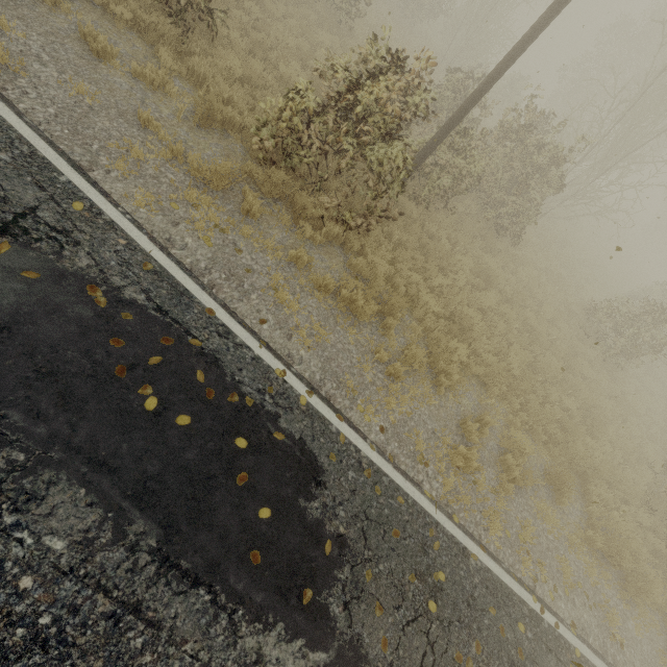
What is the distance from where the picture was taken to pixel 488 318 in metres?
9.55

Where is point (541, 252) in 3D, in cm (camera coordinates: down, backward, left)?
(-361, -1490, -929)

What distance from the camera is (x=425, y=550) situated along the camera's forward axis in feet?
16.0

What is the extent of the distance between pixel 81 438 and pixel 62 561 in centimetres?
100

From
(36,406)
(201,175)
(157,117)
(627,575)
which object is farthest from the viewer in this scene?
(627,575)

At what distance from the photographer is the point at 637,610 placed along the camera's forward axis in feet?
24.5

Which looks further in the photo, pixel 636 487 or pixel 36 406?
pixel 636 487

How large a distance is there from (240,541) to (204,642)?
815 millimetres

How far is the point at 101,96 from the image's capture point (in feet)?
18.1

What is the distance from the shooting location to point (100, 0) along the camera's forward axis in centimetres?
641

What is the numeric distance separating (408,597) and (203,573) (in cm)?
273

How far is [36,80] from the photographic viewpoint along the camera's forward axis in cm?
496

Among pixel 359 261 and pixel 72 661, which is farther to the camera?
pixel 359 261

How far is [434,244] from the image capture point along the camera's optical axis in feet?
32.7

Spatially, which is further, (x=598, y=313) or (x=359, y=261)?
(x=598, y=313)

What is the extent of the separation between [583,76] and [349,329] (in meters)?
34.6

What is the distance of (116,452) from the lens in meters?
3.32

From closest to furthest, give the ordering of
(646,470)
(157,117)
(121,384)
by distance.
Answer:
(121,384)
(157,117)
(646,470)

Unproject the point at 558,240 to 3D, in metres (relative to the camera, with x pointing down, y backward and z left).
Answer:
(-4.87, -17.42, -11.73)

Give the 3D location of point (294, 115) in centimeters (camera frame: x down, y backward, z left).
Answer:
(-393, -600, 70)

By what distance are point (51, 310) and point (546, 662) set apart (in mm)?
8452

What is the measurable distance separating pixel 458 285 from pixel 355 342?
173 inches

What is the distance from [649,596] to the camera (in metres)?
7.46
